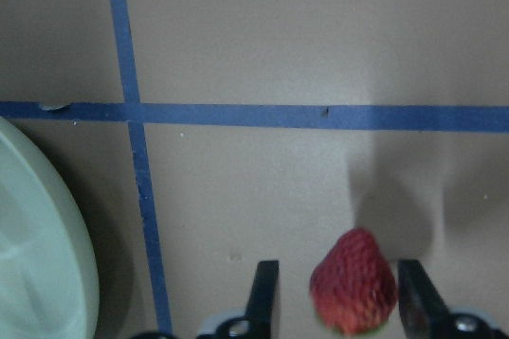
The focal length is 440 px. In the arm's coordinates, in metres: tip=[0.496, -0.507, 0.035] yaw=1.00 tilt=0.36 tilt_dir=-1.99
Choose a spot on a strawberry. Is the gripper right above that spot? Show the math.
Strawberry: pixel (353, 283)
Where the gripper would land: (338, 286)
Error right in the picture: about 0.007 m
Error up in the picture: about 0.004 m
Picture right, in the arm's axes = (cos(yaw), sin(yaw)) = (cos(1.00), sin(1.00)) = (0.540, 0.841)
Picture up, in the arm's axes = (-sin(yaw), cos(yaw)) = (-0.841, 0.540)
Move = error right * picture right + error up * picture up = 0.007 * (0.540, 0.841) + 0.004 * (-0.841, 0.540) = (0.000, 0.008) m
Goal = tip + move = (0.496, -0.507) + (0.000, 0.008) = (0.496, -0.499) m
Distance to move = sqrt(0.000^2 + 0.008^2) = 0.008 m
Lined up (within 0.02 m)? 0.008 < 0.02, so yes
